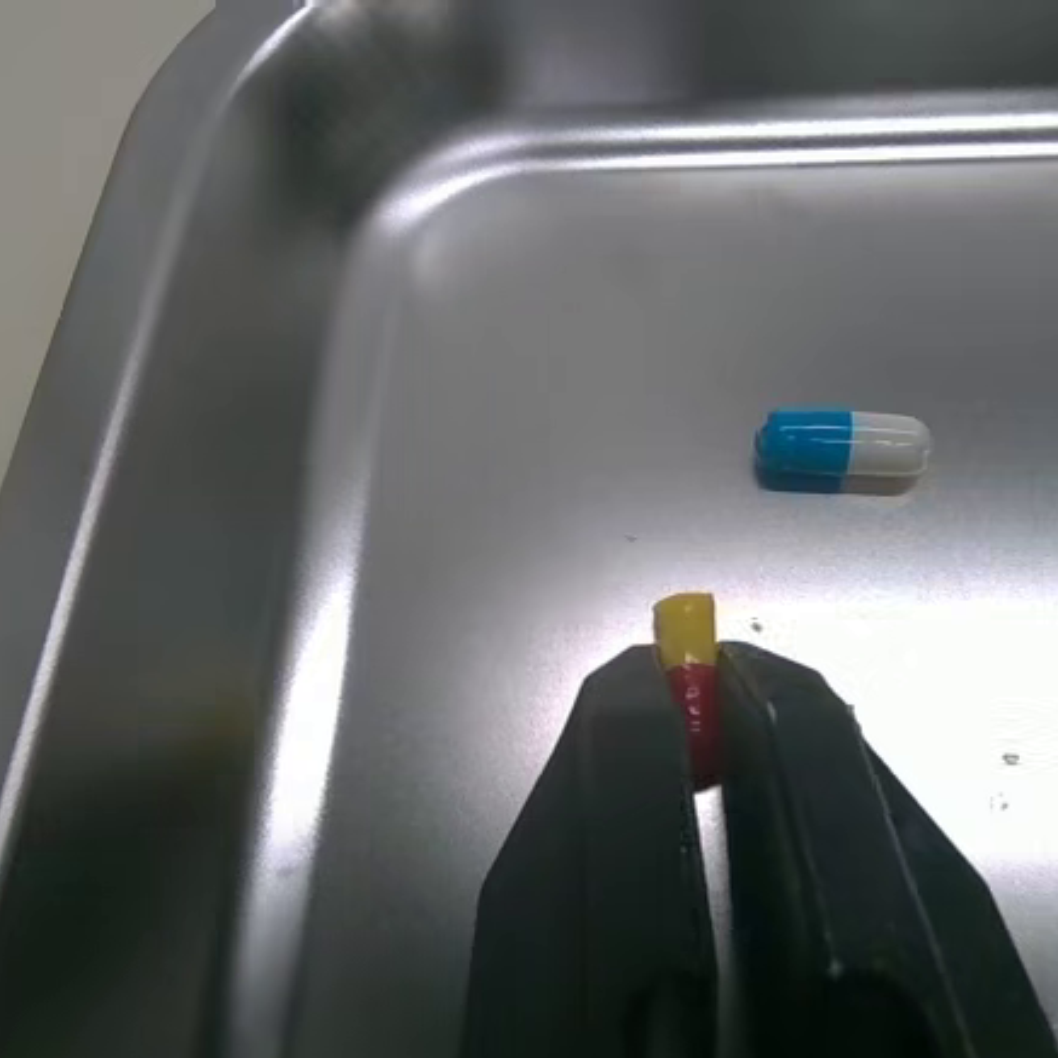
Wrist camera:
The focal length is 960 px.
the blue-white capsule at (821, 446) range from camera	10.7 cm
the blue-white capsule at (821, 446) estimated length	1.9 cm
